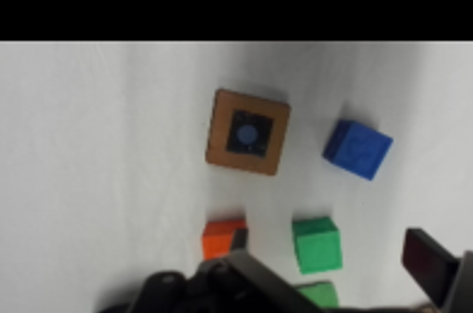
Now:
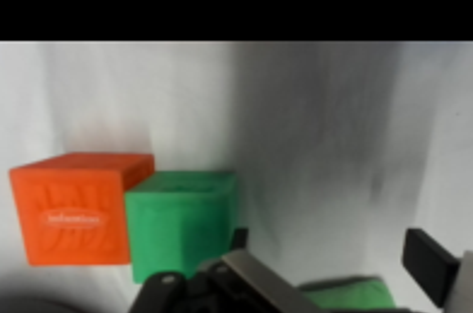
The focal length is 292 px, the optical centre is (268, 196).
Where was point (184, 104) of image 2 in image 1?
[233, 199]
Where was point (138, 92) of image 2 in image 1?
[213, 195]
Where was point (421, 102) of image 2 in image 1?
[339, 197]
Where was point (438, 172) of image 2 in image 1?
[350, 227]
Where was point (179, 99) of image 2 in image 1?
[231, 197]
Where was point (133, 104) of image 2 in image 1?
[211, 200]
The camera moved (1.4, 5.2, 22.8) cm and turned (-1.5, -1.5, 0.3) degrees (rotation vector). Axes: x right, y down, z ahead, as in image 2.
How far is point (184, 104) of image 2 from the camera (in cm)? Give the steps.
Match in image 1: (233, 199)
Lens distortion: small
Corrected for the turn = (233, 199) rotated by (1.5, 1.5, -0.3) degrees = (241, 192)
Parallax in y = 192 - 104 = 88 px
Pixels from centre = 192 - 196 = -4 px
Depth = (focal length * move down - pixels from centre * move ahead) / parallax = (292 * 5.2 - (-4) * 22.8) / 88 = (1518.4 - (-91.2)) / 88 = 1609.6 / 88 = 18.3 cm
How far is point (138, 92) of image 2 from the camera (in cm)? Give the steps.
Match in image 1: (213, 195)
Lens distortion: small
Corrected for the turn = (213, 195) rotated by (1.5, 1.5, -0.3) degrees = (221, 188)
Parallax in y = 188 - 92 = 96 px
Pixels from centre = 188 - 196 = -8 px
Depth = (focal length * move down - pixels from centre * move ahead) / parallax = (292 * 5.2 - (-8) * 22.8) / 96 = (1518.4 - (-182.4)) / 96 = 1700.8 / 96 = 17.7 cm
